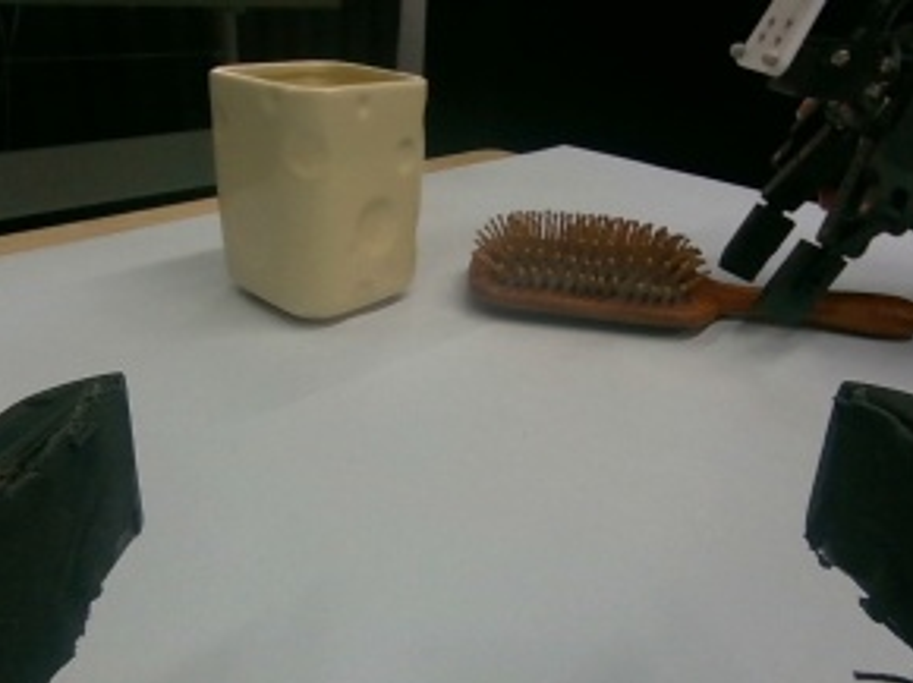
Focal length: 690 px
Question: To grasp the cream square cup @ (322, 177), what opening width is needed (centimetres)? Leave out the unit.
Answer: 10.0

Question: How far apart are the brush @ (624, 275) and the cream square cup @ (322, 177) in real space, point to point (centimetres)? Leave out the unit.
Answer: 15.6

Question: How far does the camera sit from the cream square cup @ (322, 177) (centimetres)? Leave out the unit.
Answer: 29.9

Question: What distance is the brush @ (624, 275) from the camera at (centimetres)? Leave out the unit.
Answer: 34.2

